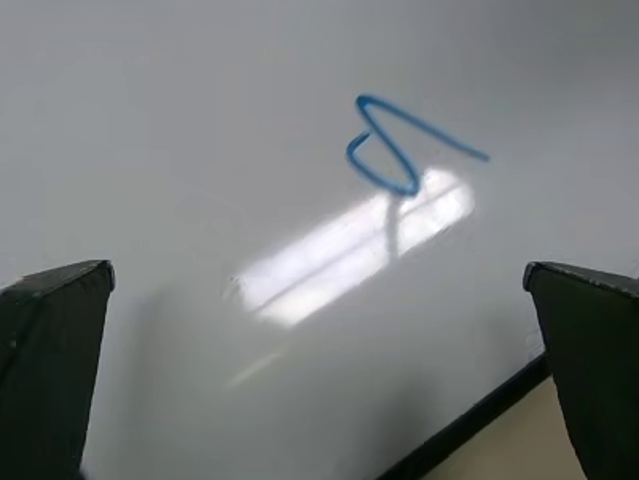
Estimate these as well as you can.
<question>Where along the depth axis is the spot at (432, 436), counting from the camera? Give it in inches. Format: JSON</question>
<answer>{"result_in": 5.1}</answer>
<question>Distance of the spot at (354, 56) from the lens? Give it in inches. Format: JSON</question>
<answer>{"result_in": 6.6}</answer>
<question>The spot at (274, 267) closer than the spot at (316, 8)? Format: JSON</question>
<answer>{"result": true}</answer>
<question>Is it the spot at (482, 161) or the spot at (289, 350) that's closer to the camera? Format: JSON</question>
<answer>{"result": "spot at (289, 350)"}</answer>
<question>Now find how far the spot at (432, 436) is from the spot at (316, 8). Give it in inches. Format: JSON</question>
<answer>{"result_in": 4.4}</answer>
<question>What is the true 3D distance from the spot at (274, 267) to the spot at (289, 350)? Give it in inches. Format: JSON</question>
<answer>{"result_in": 0.7}</answer>
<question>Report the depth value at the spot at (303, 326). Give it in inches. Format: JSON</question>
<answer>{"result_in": 5.3}</answer>
